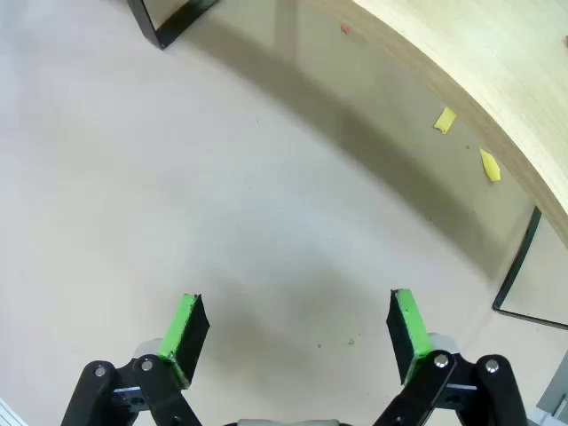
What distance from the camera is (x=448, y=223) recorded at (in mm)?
256

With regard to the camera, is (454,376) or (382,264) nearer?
(454,376)

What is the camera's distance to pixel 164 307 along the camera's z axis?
0.230m

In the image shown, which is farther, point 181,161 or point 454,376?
point 181,161

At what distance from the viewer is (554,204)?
3.90 inches

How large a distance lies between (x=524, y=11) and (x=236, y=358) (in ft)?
0.962

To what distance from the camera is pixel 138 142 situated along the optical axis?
235 mm

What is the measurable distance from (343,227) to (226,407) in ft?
0.580

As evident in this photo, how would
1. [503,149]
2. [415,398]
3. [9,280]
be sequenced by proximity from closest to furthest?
[415,398] → [503,149] → [9,280]

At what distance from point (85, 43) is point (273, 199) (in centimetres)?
24.2

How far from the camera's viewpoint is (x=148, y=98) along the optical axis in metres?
0.238

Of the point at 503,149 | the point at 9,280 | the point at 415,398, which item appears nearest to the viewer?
the point at 415,398

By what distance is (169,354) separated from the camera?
9.9 centimetres

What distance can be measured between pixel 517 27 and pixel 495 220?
0.693ft

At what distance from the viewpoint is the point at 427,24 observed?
3.57 inches

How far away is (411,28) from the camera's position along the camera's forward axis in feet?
0.297

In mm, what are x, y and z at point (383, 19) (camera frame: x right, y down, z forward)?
(34, -68, 90)

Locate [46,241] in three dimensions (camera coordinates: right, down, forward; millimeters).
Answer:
(-204, 20, 222)

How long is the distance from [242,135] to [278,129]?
0.028 metres

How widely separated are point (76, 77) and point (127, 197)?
0.437 feet

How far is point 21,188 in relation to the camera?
0.222 metres

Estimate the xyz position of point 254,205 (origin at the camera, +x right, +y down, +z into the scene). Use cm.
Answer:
(-2.2, -1.0, 24.1)

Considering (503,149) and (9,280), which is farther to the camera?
(9,280)
